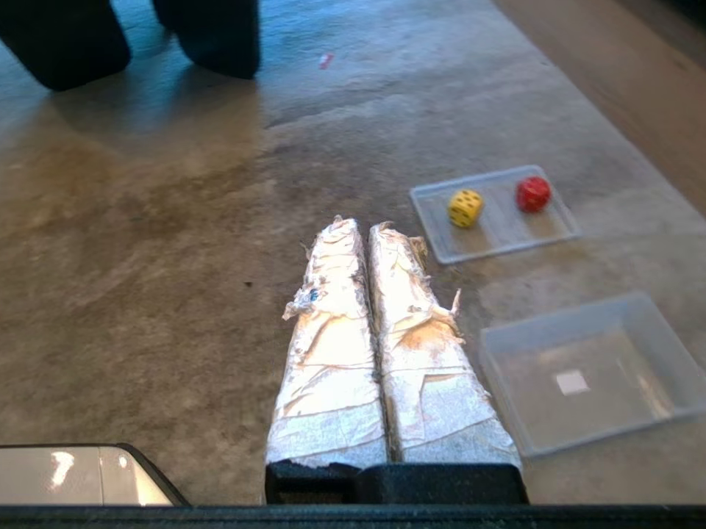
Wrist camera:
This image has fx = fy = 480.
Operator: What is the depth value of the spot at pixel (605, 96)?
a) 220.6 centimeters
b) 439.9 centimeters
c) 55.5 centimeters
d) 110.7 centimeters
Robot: d
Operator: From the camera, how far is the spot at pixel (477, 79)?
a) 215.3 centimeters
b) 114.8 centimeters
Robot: b
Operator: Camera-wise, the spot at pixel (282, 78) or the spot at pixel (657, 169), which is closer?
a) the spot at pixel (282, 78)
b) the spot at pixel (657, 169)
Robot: b
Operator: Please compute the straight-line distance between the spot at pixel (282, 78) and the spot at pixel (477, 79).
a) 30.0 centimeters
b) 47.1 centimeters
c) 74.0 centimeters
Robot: b
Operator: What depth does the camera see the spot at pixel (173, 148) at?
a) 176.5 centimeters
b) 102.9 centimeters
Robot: b
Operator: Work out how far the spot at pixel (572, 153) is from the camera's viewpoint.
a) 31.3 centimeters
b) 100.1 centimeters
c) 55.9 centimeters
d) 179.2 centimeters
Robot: b
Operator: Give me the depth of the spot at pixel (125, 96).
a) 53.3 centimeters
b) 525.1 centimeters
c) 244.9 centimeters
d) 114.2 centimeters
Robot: d
